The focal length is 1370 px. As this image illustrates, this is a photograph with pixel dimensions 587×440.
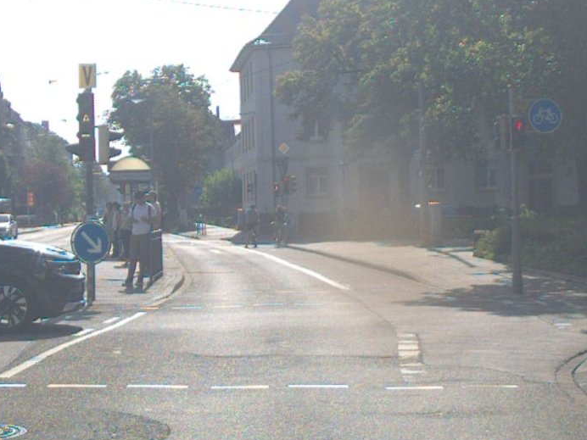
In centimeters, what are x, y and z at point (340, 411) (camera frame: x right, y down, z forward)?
(35, 137, 1031)

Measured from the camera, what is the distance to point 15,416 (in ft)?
32.0

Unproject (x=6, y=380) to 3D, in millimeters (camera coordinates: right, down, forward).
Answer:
(-2560, 1359, 12092)

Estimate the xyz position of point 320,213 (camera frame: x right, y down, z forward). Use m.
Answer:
(1.49, -0.38, 77.40)

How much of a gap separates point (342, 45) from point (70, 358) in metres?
64.0

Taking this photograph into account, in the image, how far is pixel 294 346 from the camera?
14.9 meters

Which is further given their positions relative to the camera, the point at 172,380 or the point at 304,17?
the point at 304,17

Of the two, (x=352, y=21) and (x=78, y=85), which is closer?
(x=78, y=85)

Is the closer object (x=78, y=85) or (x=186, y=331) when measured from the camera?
(x=186, y=331)

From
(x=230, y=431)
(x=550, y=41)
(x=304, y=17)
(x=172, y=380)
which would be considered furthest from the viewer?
(x=304, y=17)

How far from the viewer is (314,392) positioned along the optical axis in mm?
11259

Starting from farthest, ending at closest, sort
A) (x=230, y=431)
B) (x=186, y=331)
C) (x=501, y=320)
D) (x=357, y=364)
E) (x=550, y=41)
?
(x=550, y=41)
(x=501, y=320)
(x=186, y=331)
(x=357, y=364)
(x=230, y=431)

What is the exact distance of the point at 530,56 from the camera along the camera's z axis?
30117 mm

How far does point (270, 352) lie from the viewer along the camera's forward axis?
14464mm

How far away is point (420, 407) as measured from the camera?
34.2 ft

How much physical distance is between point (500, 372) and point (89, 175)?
11209mm

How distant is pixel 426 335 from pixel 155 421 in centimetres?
688

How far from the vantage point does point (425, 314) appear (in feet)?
62.9

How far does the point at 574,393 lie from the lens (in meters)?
11.2

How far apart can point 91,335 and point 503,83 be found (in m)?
16.9

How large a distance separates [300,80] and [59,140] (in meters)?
49.7

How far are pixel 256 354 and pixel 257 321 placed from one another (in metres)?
3.92

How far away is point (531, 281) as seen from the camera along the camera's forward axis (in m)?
26.8
